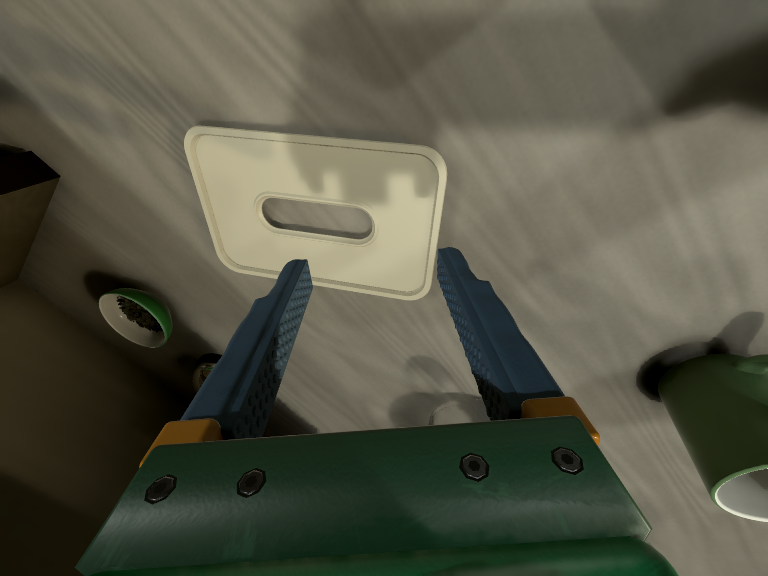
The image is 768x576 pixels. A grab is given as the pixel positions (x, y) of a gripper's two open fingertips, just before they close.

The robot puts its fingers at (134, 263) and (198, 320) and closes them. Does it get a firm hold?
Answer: No

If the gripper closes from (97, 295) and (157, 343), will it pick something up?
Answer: No

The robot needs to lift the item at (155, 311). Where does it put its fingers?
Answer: [[125, 275], [184, 331]]

